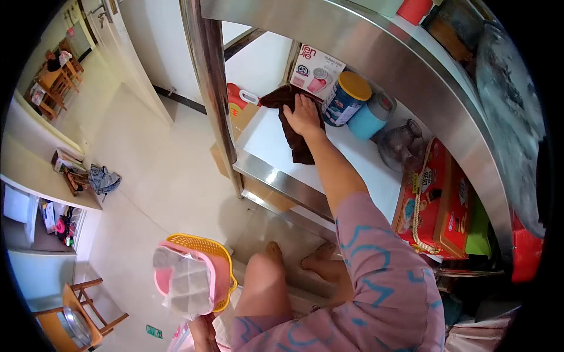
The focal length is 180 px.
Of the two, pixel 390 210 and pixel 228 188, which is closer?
pixel 390 210

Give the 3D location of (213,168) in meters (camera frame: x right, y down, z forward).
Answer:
(-0.362, -0.078, 1.024)

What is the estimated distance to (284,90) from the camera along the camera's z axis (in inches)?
20.87

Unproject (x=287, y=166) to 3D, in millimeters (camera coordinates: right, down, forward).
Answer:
(33, -41, 474)

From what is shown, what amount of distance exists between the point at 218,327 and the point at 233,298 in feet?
0.429

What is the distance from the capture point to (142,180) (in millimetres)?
970

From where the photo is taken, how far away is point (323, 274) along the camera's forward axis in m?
0.677

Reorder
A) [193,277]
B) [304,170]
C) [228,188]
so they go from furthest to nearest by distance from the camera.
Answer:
[228,188] → [304,170] → [193,277]

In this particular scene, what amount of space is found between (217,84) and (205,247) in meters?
0.351

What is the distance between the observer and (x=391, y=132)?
454 millimetres

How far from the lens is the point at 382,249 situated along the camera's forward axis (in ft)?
0.633

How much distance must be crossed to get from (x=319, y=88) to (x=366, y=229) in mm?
436

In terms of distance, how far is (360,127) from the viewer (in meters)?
0.523

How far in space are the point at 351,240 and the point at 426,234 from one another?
0.281 m

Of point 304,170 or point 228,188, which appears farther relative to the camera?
point 228,188

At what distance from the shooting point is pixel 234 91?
2.438 feet

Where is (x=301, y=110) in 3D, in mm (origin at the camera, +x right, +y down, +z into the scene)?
(80, -210, 495)

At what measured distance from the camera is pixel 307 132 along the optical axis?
44.4 centimetres

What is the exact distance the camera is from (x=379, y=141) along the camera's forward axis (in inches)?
19.83

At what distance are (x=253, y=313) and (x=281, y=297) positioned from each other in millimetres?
100

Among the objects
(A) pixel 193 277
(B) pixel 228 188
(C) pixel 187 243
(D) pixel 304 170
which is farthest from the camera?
(B) pixel 228 188

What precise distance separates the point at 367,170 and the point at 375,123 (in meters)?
0.165

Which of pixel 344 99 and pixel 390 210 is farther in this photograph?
pixel 390 210
